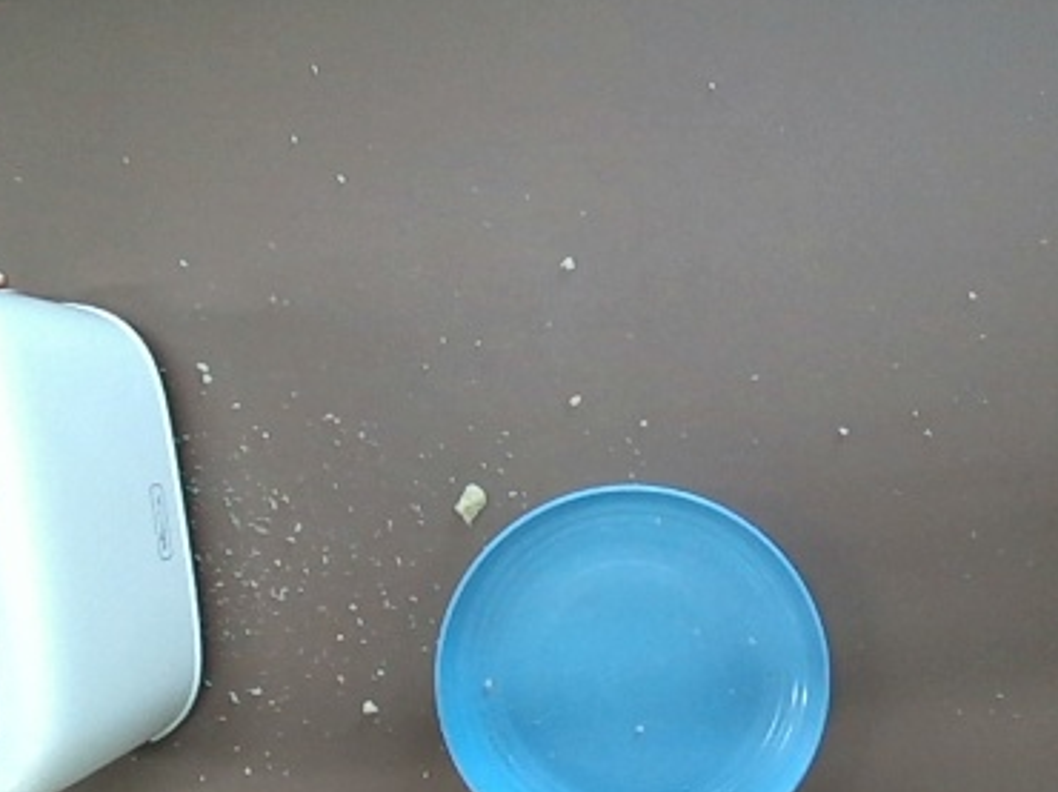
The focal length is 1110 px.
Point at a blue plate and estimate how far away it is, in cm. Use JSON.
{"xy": [633, 647], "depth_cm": 57.1}
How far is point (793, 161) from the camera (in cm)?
55.0
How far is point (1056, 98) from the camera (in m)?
0.540
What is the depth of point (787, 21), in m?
0.544
